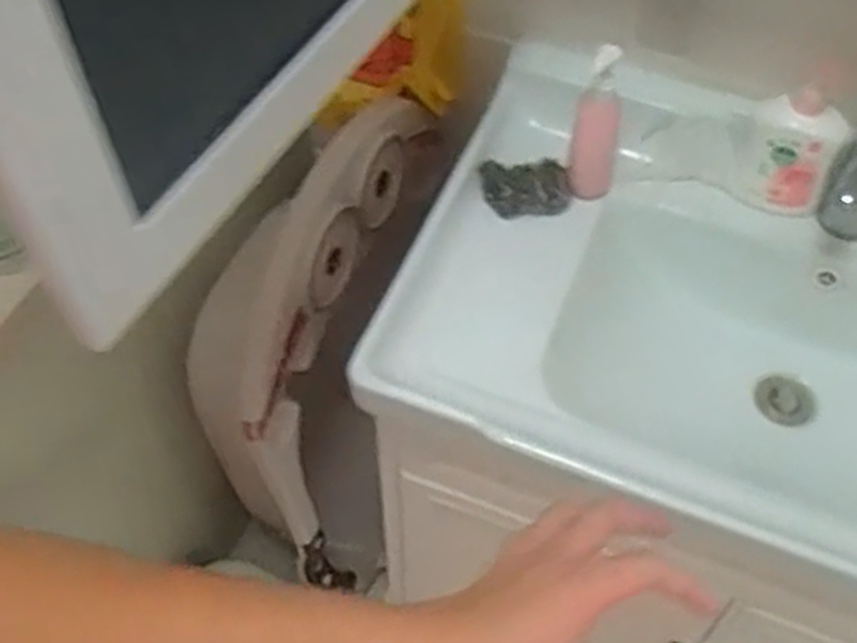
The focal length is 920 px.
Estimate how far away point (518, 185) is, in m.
0.979
